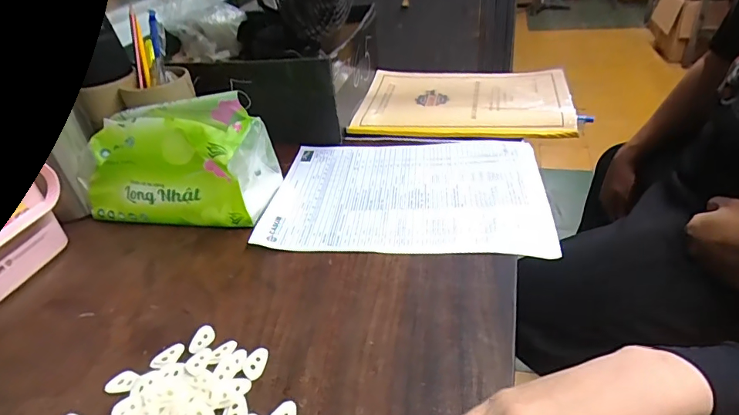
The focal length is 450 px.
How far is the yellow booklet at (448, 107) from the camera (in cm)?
68.5
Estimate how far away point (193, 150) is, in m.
0.451
